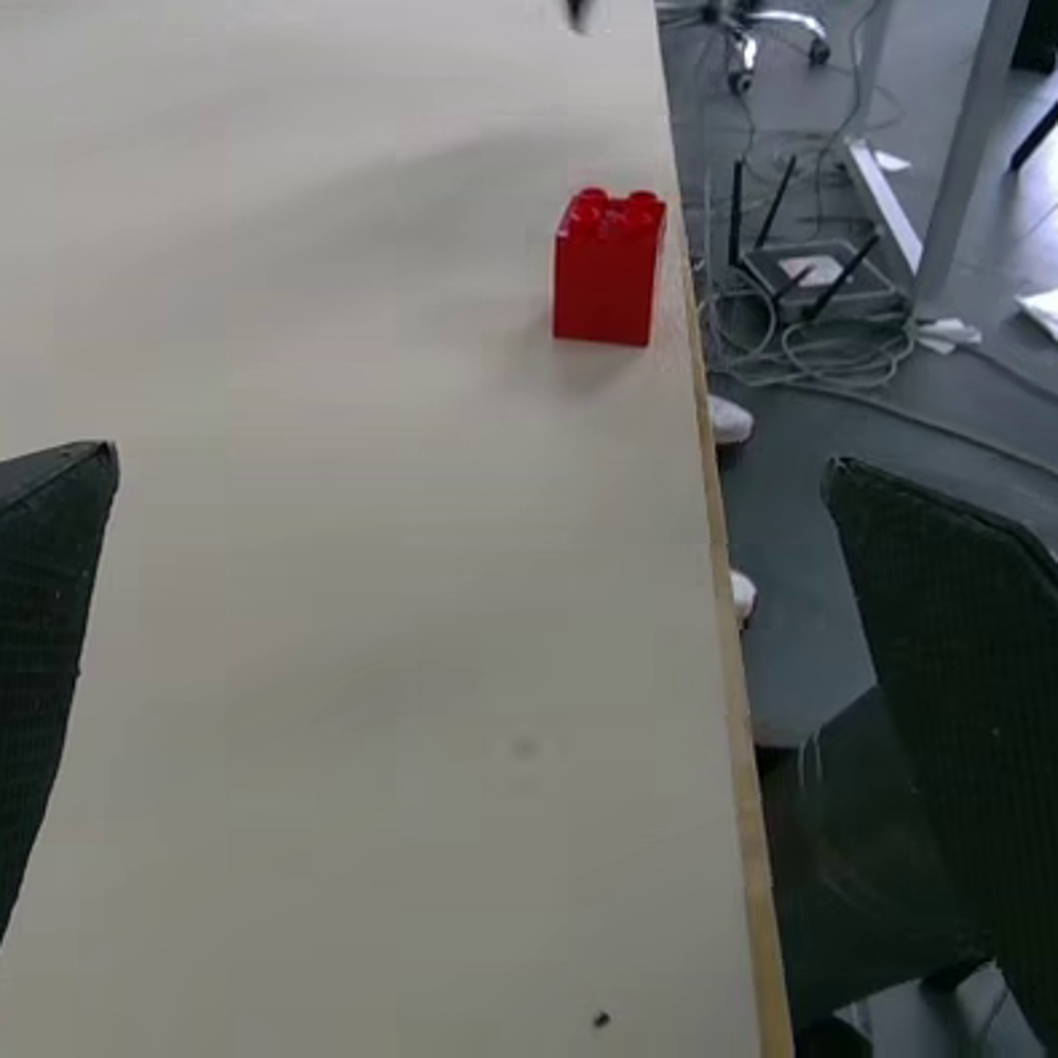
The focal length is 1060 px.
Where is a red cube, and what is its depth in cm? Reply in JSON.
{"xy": [606, 234], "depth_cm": 33.6}
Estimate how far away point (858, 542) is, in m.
0.097
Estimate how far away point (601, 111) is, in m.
0.494
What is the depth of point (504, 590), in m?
0.257
